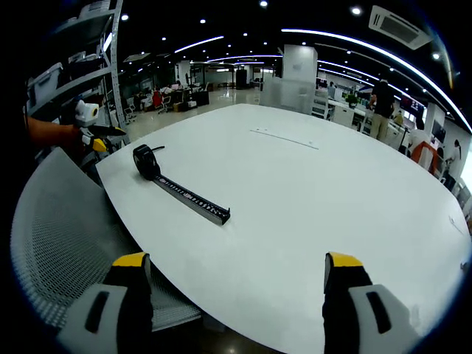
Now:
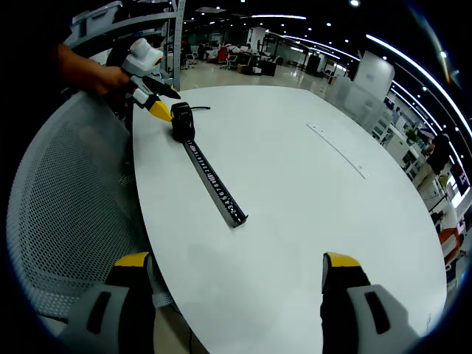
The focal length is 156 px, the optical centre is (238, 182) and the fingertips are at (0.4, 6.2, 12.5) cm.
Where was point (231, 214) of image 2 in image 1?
[215, 214]
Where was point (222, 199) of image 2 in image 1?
[203, 207]
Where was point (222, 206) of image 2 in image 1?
[205, 211]
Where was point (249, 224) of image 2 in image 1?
[233, 217]
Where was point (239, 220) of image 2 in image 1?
[224, 216]
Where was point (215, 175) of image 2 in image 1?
[190, 192]
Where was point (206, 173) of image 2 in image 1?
[181, 194]
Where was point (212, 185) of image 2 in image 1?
[190, 200]
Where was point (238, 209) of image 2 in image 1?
[219, 208]
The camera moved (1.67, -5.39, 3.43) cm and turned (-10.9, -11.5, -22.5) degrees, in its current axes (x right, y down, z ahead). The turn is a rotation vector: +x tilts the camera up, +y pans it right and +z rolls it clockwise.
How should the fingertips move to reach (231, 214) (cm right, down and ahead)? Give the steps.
Same point in image 1: (215, 214)
Lens distortion: small
Without the rotation = (215, 214) rotated by (10.9, 11.5, 22.5) degrees = (241, 179)
Parallax in y = 179 - 214 = -35 px
Pixels from centre = 179 - 182 = -3 px
Depth = (focal length * move down - pixels from centre * move ahead) / parallax = (156 * (-5.39) - (-3) * 3.43) / (-35) = (-840.84 - (-10.29)) / (-35) = -830.55 / (-35) = 23.7 cm
Right of the camera = (x - centre x) * depth / focal length = (231 - 238) * 23.7 / 156 = -1.1 cm
Down from the camera = (y - centre y) * depth / focal length = (214 - 182) * 23.7 / 156 = 4.9 cm
From the fingertips = (right, down, depth) - fingertips = (-1.1, 4.9, 23.7) - (0.4, 6.2, 12.5) = (-1.5, -1.3, 11.2) cm
Would the fingertips close on that exact spot? no
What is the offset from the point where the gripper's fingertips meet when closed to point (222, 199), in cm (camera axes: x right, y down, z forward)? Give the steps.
Same point in image 1: (203, 207)
Lens distortion: small
Without the rotation = (203, 207) rotated by (10.9, 11.5, 22.5) degrees = (233, 169)
Parallax in y = 169 - 199 = -30 px
Pixels from centre = 169 - 182 = -13 px
Depth = (focal length * move down - pixels from centre * move ahead) / parallax = (156 * (-5.39) - (-13) * 3.43) / (-30) = (-840.84 - (-44.59)) / (-30) = -796.25 / (-30) = 26.5 cm
Right of the camera = (x - centre x) * depth / focal length = (222 - 238) * 26.5 / 156 = -2.7 cm
Down from the camera = (y - centre y) * depth / focal length = (199 - 182) * 26.5 / 156 = 2.9 cm
From the fingertips = (right, down, depth) - fingertips = (-2.7, 2.9, 26.5) - (0.4, 6.2, 12.5) = (-3.1, -3.3, 14.0) cm
Would the fingertips close on that exact spot? no
